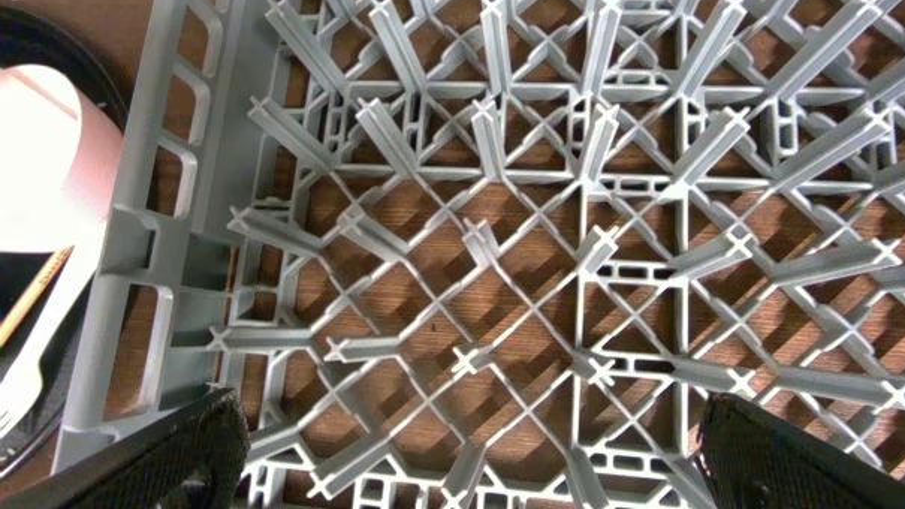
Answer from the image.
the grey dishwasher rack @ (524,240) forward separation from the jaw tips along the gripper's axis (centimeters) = 19.3
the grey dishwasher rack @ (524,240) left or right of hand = right
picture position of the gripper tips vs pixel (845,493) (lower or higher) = higher
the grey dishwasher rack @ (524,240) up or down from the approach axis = down
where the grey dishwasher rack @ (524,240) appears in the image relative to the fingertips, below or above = above
